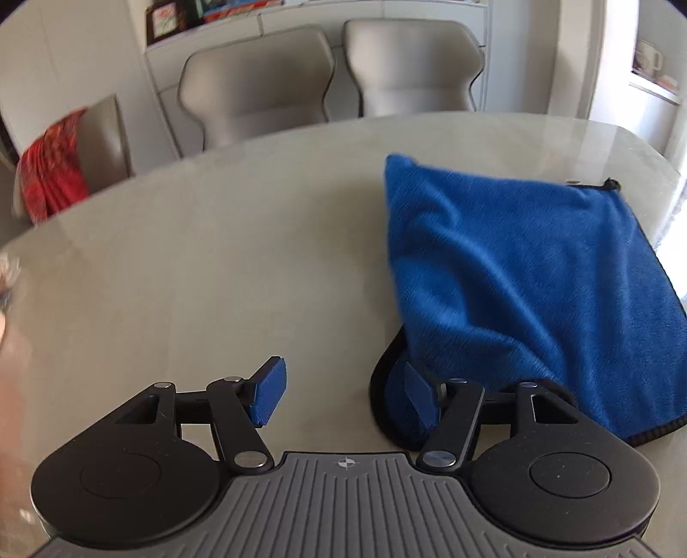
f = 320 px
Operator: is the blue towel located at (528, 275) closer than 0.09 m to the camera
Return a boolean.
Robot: False
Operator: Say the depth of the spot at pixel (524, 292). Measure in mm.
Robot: 199 mm
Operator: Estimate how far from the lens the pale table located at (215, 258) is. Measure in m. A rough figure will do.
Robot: 0.28 m
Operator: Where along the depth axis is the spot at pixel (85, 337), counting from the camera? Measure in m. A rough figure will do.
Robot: 0.24 m
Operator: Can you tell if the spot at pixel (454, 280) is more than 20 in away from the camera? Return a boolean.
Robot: False
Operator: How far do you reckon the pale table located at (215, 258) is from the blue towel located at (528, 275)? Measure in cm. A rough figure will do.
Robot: 27 cm
